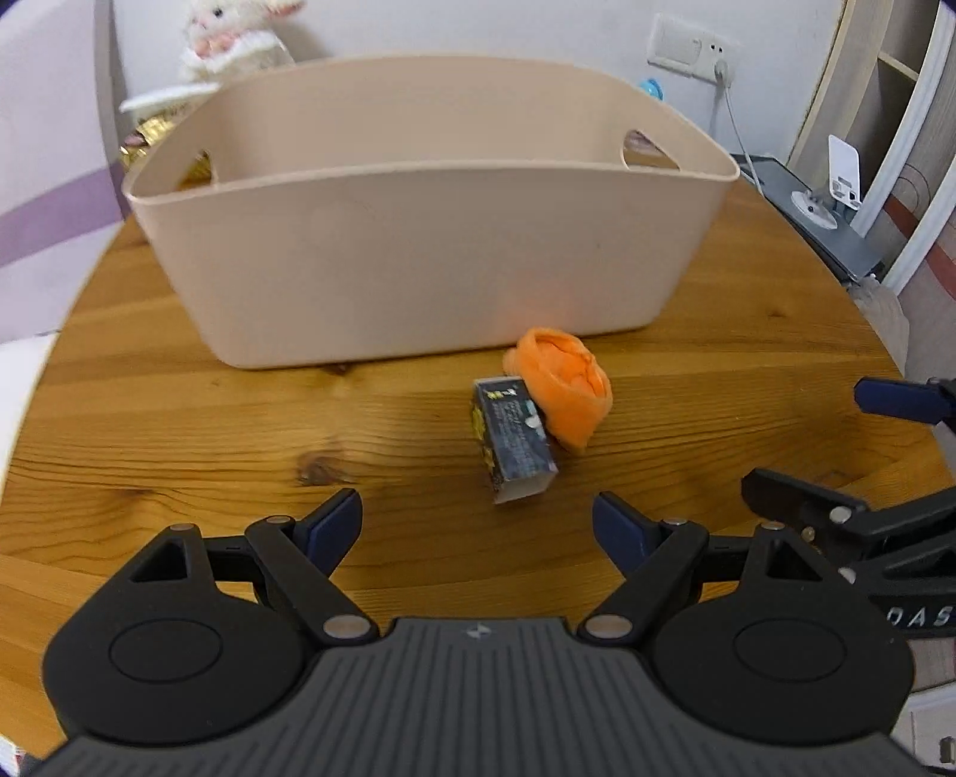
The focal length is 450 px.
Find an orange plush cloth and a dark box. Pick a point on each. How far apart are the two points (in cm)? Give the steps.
Orange plush cloth: at (569, 387), depth ≈ 20.0 cm
Dark box: at (506, 422), depth ≈ 19.3 cm
Difference across the image ≈ 3.3 cm
Depth difference = 20.0 − 19.3 = 0.7 cm
Straight-line distance = √(difference across the image² + depth difference²) = √(3.3² + 0.7²) = 3.4 cm
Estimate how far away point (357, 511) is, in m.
0.135
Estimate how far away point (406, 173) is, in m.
0.132
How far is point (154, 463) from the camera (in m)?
0.186
